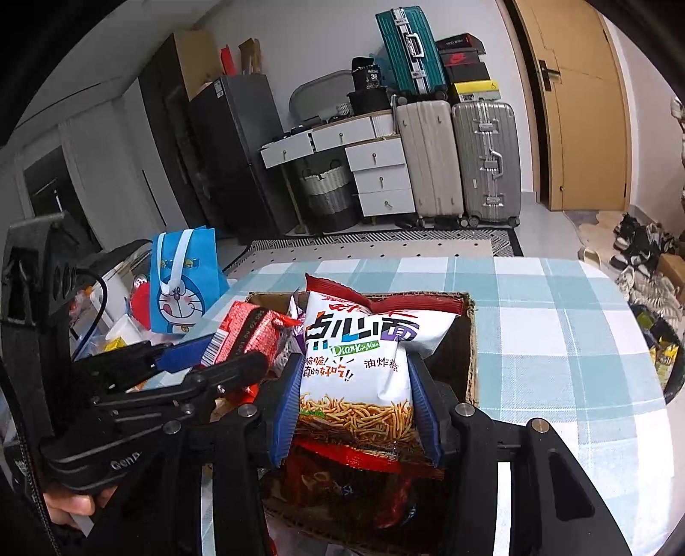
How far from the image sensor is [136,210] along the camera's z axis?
2411 millimetres

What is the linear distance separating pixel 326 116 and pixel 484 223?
145.3 cm

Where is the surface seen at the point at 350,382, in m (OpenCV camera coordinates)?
(-0.002, 0.037, 0.109)

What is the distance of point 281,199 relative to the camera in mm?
2073

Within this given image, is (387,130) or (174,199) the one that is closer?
(387,130)

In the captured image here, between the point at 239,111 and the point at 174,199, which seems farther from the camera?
the point at 174,199

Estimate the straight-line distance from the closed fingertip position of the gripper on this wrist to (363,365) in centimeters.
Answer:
1.8

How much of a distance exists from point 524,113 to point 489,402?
210.3 centimetres

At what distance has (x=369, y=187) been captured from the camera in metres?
1.688

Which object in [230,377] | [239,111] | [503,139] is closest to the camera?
[230,377]

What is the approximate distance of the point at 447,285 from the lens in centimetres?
37.1

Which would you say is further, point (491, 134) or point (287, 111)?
point (287, 111)

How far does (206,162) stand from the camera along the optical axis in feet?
6.265

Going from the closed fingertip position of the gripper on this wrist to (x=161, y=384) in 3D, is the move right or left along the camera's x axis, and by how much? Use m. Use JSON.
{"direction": "left", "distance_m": 0.338}

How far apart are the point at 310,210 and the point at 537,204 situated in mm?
1864

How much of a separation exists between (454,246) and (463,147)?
0.611 metres

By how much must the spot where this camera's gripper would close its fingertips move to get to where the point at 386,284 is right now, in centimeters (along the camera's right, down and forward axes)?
(4.9, -5.6, 28.3)

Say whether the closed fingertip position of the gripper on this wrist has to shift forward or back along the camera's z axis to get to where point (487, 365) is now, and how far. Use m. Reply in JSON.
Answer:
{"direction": "forward", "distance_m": 0.117}

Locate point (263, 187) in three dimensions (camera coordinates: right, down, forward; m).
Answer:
(-0.732, -0.887, 1.905)

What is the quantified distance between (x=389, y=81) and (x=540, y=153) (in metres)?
1.246

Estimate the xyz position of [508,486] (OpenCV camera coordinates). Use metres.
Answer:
(0.125, 0.154, 0.143)

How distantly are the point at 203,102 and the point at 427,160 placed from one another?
1.896 meters

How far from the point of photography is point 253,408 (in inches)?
3.11

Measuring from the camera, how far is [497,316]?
0.296 m

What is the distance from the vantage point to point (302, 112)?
1.773 meters

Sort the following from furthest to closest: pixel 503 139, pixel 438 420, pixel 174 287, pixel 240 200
pixel 240 200, pixel 503 139, pixel 174 287, pixel 438 420

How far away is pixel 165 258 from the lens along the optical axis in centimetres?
52.2
